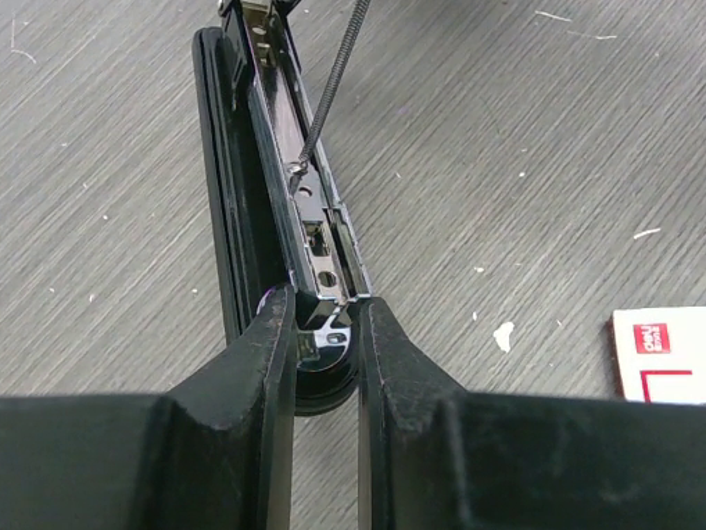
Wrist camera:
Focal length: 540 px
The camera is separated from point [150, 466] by 3.4 cm.
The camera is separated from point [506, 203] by 22.0 cm.
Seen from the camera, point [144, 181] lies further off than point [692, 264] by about 7.5 cm.
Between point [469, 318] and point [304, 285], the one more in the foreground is point [304, 285].
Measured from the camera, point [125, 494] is 3.1 cm away.
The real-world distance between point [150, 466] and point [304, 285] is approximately 11.7 cm.
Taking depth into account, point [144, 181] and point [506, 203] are 17.5 cm apart.
